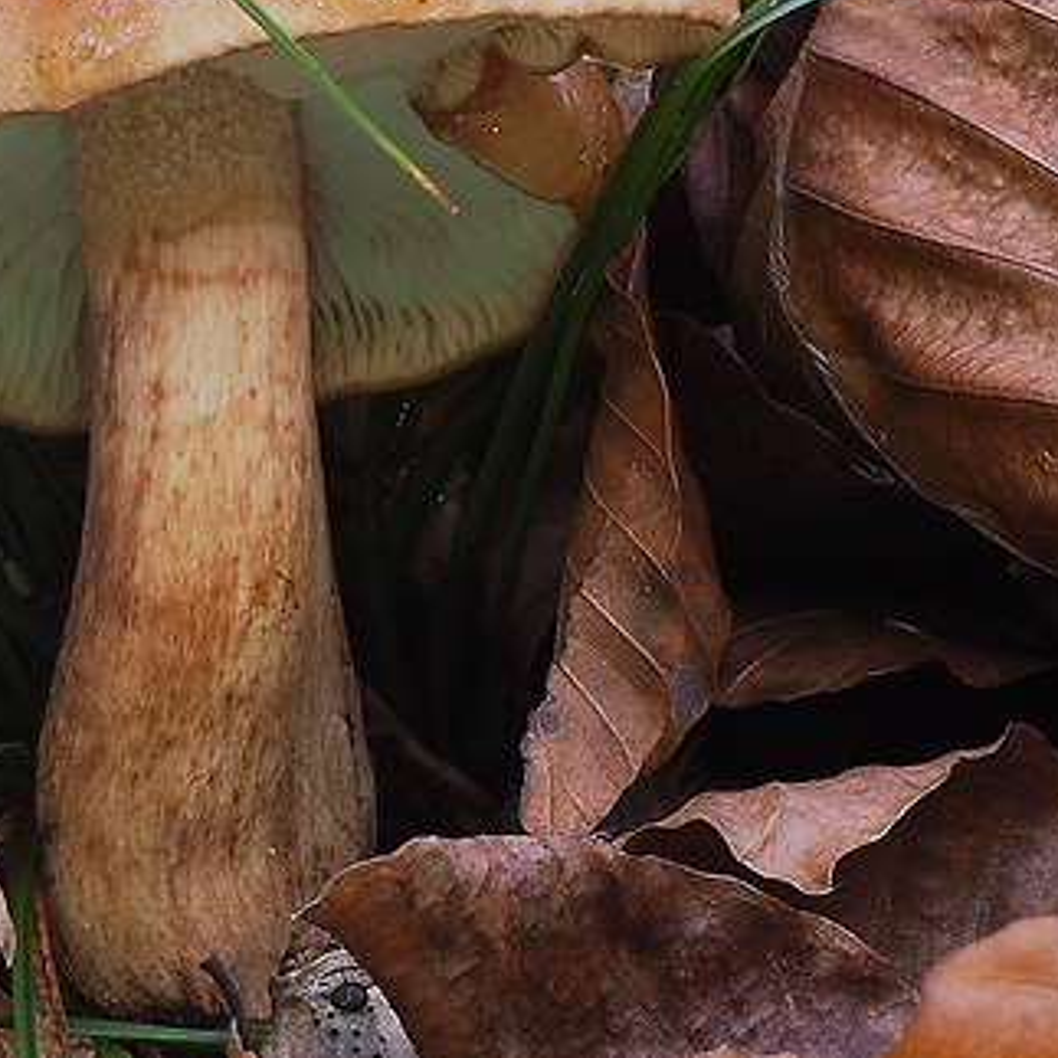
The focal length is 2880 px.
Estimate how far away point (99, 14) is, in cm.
21.2
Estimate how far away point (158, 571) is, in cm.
25.1
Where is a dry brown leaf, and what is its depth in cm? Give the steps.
Position in the image: (627, 591)
Opposite edges: (587, 827), (640, 276)
Apparent size = √((640 − 587)² + (827 − 276)²) = 554 px
Real size ≈ 4.8 cm
Distance from the camera = focal length × real size ÷ apparent size = 2880 × 4.8 ÷ 554 = 25.0 cm
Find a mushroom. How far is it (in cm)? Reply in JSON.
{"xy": [178, 247], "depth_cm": 25.5}
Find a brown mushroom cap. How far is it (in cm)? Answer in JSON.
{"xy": [103, 1], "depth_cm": 21.2}
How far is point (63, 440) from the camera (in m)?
0.29
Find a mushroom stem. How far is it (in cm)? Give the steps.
Position in the image: (198, 568)
Opposite edges: (198, 70), (198, 1007)
Apparent size = 1007 − 70 = 937 px
Real size ≈ 8.2 cm
Distance from the camera = focal length × real size ÷ apparent size = 2880 × 8.2 ÷ 937 = 25.2 cm
